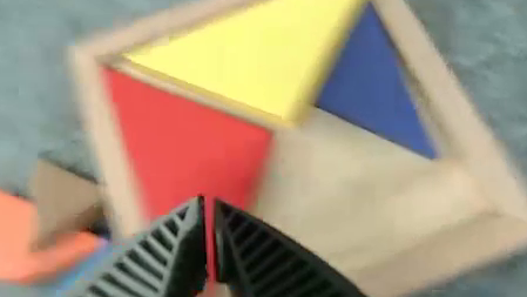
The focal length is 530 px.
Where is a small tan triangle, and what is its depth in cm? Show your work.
Pixel: (68, 200)
Edges: (36, 204), (102, 201)
Size in pixels = √((102 − 36)² + (204 − 201)²) = 66 px
Actual size ≈ 2.1 cm
Distance = focal length × actual size / size in pixels = 530 × 2.1 / 66 = 16.9 cm
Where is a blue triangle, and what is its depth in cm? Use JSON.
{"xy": [365, 92], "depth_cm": 17.9}
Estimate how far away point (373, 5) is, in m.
0.191
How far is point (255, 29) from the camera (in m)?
0.187
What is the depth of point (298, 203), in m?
0.169
